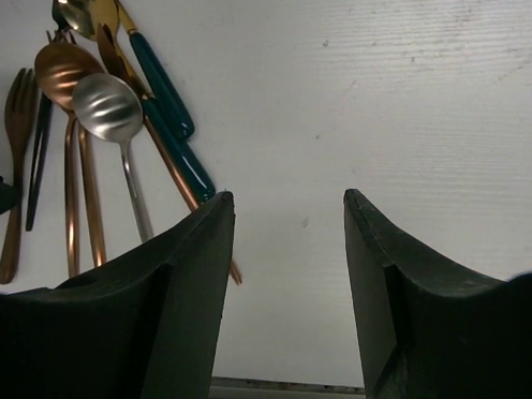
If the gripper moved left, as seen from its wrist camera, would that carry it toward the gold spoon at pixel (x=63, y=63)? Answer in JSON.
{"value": "yes"}
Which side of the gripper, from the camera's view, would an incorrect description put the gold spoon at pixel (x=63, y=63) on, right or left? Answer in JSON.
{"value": "right"}
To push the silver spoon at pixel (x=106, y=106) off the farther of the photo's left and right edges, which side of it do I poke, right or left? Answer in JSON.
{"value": "left"}
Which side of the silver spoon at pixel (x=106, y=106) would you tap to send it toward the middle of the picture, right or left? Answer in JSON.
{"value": "left"}
